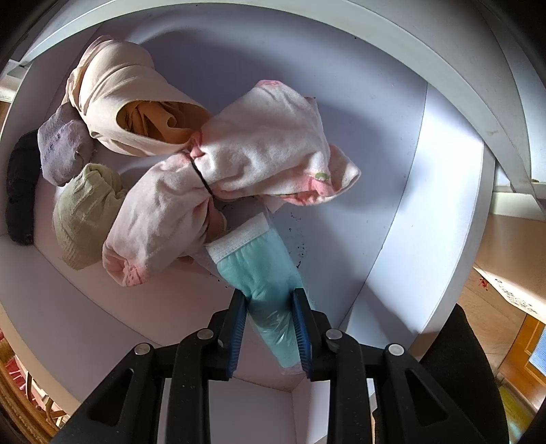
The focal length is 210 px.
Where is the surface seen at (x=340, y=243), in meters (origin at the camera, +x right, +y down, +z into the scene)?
(0.069, 0.005, 0.195)

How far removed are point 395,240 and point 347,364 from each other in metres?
0.16

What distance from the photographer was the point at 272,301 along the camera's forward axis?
0.387ft

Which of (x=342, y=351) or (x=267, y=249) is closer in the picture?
(x=342, y=351)

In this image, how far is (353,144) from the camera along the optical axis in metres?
0.18

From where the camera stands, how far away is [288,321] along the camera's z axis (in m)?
0.12

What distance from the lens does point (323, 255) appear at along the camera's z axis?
19.7 cm

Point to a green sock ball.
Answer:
(85,212)

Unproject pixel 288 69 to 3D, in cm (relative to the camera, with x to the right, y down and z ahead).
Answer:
(2.0, -17.3, 16.3)

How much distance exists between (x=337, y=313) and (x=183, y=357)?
0.18 metres

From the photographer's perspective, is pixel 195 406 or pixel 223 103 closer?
pixel 195 406

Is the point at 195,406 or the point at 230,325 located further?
the point at 230,325

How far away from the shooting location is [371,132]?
17.6 centimetres

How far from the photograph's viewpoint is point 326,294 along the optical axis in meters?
0.20

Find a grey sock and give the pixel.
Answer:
(61, 150)

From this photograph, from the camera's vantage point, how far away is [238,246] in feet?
0.39

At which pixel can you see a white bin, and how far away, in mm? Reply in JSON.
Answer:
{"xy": [410, 171], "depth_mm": 182}

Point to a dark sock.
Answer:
(20,188)

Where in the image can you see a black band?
(200, 175)

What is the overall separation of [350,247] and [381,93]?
17.9cm

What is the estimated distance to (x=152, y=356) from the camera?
0.06m

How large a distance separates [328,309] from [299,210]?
0.357 ft

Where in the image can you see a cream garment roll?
(119,89)
